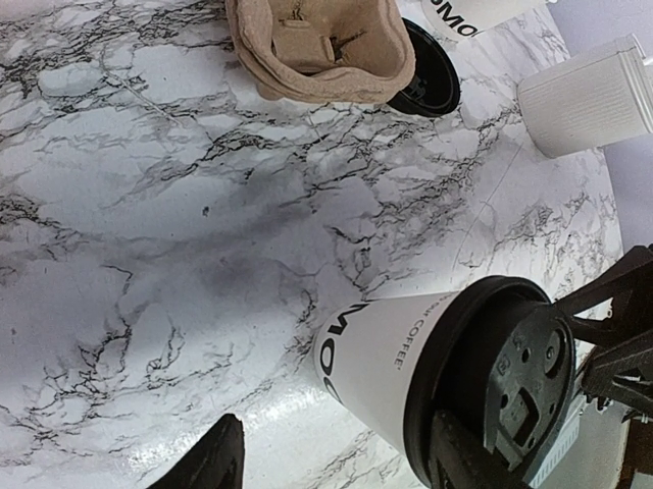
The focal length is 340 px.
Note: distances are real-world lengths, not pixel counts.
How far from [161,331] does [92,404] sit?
0.06 m

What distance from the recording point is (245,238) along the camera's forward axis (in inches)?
7.13

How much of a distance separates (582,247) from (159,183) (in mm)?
472

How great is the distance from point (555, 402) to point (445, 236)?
16.0 centimetres

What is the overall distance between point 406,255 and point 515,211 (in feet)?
0.49

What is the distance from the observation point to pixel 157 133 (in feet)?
0.53

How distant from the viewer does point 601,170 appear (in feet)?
1.48

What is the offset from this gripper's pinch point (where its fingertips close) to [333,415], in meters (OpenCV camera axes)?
(-0.001, 0.048, 0.103)

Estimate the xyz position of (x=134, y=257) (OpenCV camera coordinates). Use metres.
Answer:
(-0.099, 0.003, 0.153)

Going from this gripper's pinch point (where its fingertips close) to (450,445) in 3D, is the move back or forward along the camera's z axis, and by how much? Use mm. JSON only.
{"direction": "back", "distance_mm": 20}

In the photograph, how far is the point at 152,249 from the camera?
0.518 feet

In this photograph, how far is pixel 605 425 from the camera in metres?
0.44

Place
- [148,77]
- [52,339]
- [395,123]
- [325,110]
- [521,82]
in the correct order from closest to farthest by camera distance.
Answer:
1. [52,339]
2. [148,77]
3. [325,110]
4. [395,123]
5. [521,82]

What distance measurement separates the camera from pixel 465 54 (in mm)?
291

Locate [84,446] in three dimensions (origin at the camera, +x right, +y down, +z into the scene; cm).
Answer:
(-13.1, 10.3, 12.8)

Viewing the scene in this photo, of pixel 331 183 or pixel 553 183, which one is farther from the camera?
pixel 553 183

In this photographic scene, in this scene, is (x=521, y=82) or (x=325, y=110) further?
(x=521, y=82)

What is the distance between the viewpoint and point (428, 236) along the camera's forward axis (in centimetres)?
24.1

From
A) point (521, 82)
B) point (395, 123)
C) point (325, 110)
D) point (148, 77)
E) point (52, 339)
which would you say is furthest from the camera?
point (521, 82)

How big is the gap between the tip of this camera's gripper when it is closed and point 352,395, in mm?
45

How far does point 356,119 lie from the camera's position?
0.22 m

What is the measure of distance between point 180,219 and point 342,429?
158 millimetres

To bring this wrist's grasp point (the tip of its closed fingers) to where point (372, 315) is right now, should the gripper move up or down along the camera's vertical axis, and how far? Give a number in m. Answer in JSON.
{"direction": "up", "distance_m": 0.024}

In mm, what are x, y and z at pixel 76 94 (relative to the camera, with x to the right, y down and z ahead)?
(-141, -86, 139)

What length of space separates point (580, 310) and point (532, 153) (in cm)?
24.3

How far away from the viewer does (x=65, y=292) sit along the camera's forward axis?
0.14 m

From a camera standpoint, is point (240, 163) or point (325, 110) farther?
point (325, 110)
